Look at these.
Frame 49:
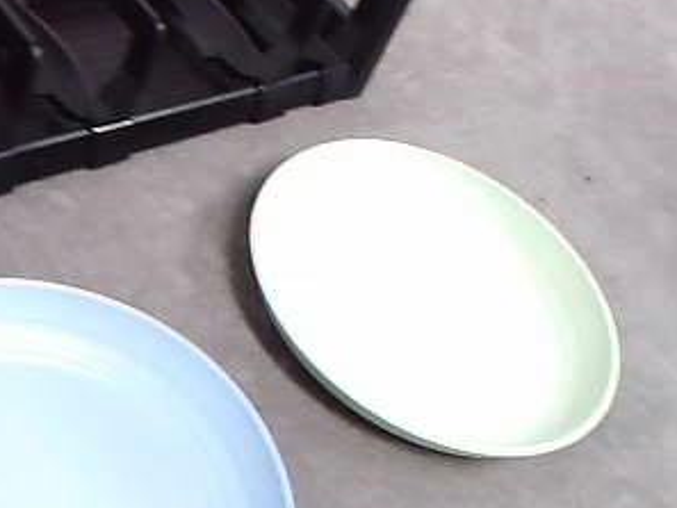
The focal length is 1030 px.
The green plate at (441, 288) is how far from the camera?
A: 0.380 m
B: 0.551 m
B
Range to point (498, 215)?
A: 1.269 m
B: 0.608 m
B
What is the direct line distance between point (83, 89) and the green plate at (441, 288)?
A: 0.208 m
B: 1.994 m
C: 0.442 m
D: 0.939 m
A
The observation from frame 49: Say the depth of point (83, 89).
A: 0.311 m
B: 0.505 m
B
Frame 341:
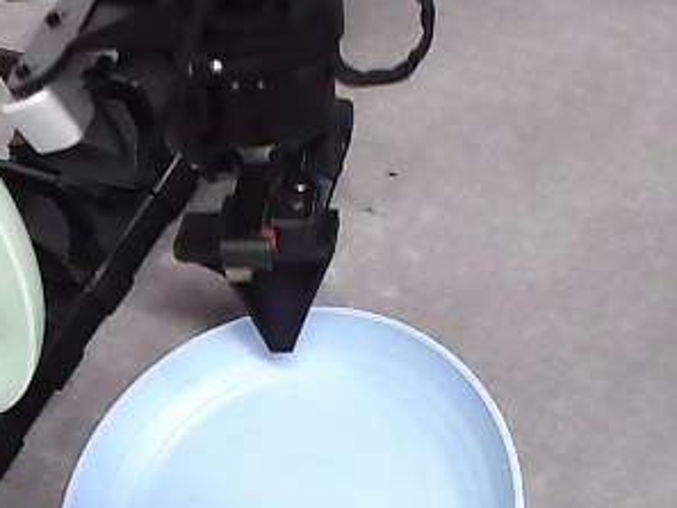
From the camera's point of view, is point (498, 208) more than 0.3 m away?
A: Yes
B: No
A
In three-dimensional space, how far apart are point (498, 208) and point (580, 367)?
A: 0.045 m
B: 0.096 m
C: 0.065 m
B
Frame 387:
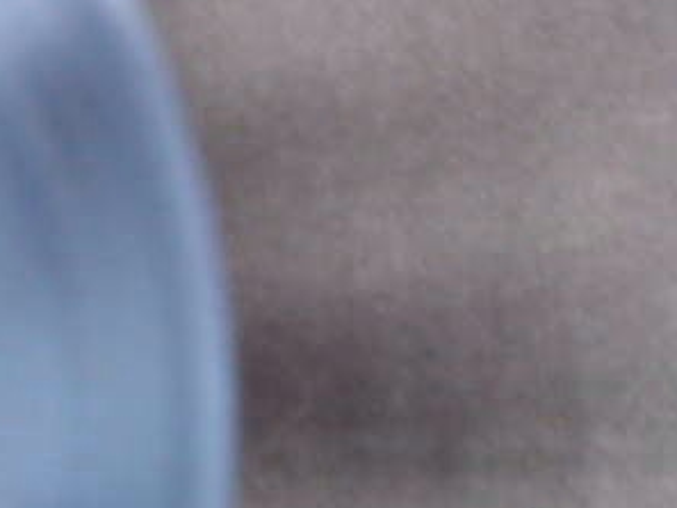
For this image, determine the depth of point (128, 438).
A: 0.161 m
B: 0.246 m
A
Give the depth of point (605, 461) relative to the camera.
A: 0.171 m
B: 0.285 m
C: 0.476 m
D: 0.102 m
B
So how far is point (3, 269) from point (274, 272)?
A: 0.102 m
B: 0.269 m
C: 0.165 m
C
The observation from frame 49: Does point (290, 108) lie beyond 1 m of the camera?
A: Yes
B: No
B
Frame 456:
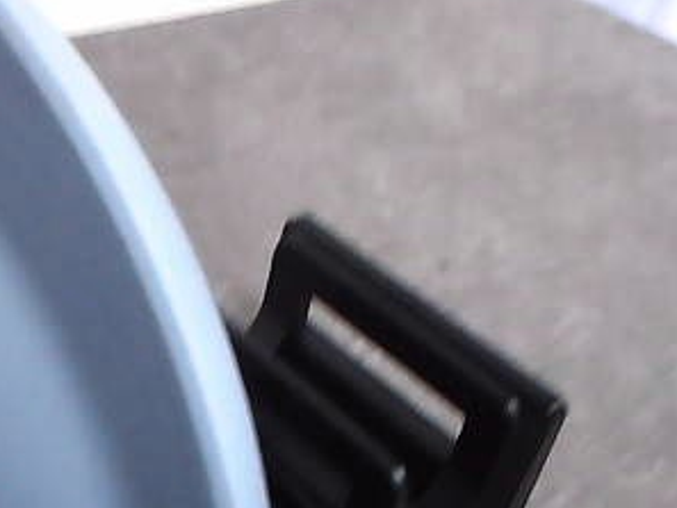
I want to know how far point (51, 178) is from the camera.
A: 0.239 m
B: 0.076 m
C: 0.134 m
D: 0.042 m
C
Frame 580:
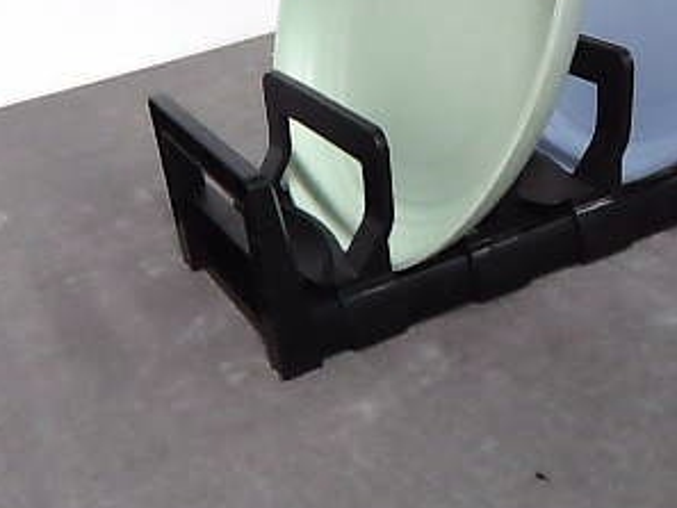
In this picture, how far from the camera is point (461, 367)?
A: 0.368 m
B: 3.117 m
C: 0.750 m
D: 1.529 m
A
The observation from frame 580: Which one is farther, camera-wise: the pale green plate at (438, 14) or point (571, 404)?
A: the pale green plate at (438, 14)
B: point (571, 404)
A
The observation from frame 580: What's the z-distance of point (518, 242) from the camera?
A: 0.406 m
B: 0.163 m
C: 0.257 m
A
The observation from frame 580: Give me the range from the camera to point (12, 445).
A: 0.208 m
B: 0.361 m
B
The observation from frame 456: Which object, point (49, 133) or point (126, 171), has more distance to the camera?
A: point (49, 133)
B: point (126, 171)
A
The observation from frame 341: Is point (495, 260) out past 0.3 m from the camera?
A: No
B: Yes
B
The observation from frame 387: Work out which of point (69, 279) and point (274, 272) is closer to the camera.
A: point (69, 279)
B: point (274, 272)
A
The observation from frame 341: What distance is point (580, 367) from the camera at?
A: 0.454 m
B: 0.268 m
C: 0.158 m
A
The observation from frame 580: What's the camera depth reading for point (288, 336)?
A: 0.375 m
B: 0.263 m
A
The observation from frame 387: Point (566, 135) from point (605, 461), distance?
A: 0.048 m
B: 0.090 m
B
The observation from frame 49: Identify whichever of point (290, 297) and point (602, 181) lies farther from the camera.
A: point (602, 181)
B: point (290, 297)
A
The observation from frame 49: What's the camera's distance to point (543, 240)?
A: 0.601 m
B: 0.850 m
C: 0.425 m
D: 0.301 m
A
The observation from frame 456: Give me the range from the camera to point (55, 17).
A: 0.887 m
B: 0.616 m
B
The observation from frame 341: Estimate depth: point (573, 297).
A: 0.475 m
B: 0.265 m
A
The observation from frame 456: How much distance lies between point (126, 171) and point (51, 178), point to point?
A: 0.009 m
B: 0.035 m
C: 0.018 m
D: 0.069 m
B
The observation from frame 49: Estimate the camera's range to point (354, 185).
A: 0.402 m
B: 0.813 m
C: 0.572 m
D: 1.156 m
C
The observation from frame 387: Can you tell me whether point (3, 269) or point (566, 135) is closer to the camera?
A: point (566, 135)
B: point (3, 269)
B
